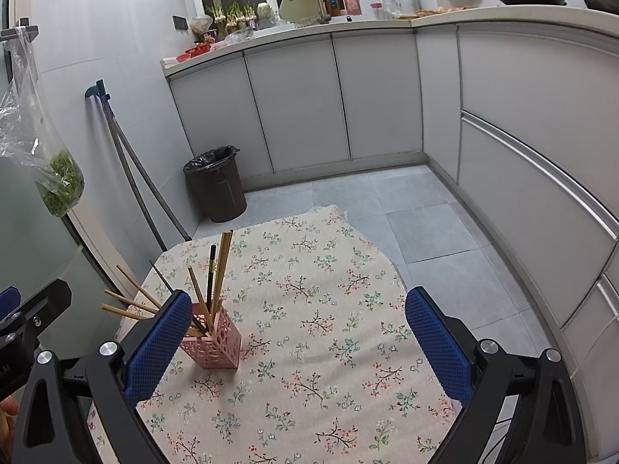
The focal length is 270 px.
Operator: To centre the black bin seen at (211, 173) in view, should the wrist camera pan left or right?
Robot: Left.
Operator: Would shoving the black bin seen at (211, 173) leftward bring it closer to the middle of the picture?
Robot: No.
